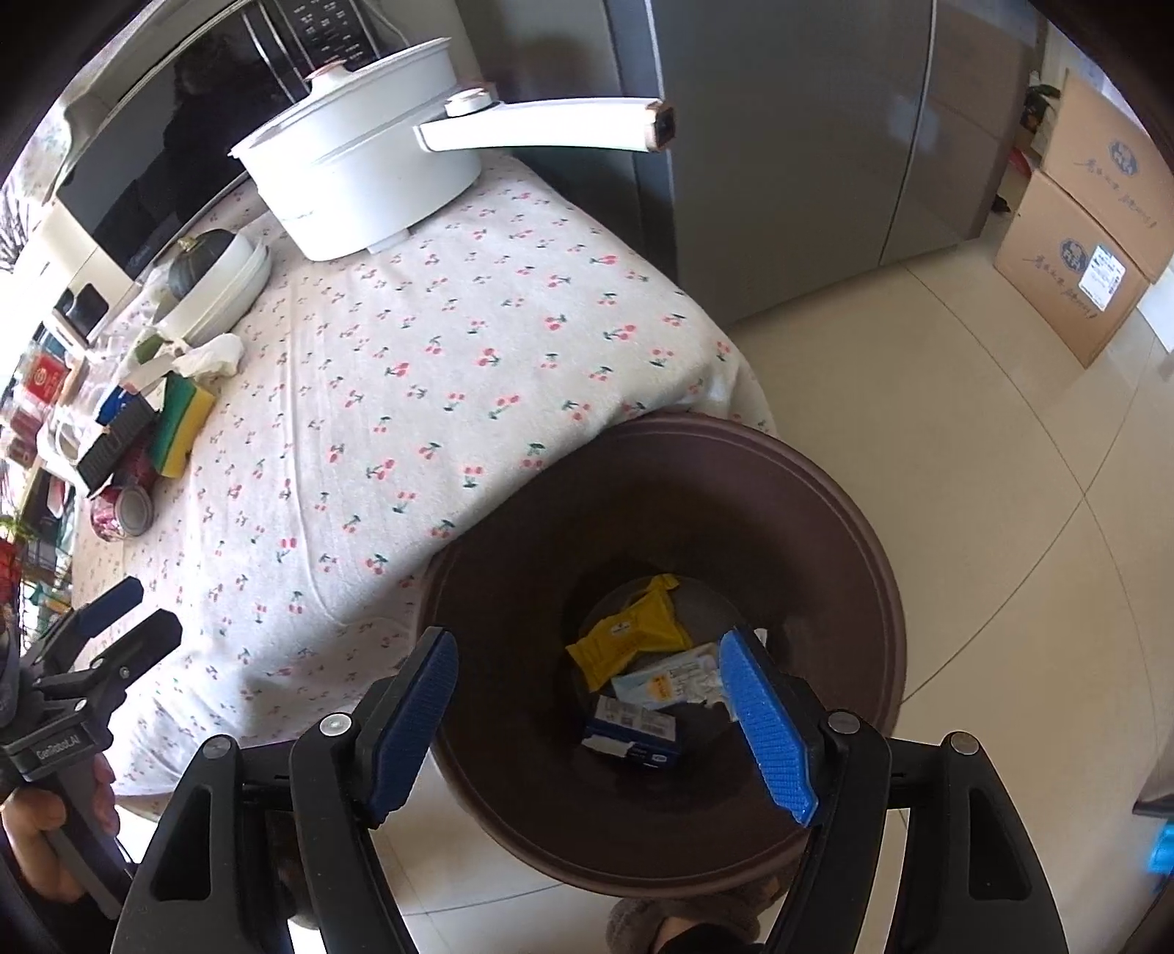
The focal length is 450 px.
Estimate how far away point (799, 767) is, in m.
0.064
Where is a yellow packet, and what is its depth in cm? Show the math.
Pixel: (634, 630)
Edges: (572, 659), (675, 610)
Span in the image = √((675 - 572)² + (659 - 610)²) = 114 px
True span ≈ 10.9 cm
Depth = focal length × true span / span in the image = 450 × 10.9 / 114 = 43.0 cm
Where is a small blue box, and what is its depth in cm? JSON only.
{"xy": [634, 730], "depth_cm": 38.2}
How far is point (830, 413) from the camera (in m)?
0.522
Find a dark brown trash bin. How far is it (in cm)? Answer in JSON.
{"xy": [872, 543], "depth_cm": 19.9}
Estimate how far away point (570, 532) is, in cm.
30.7
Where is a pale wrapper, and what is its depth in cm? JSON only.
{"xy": [676, 682], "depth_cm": 42.6}
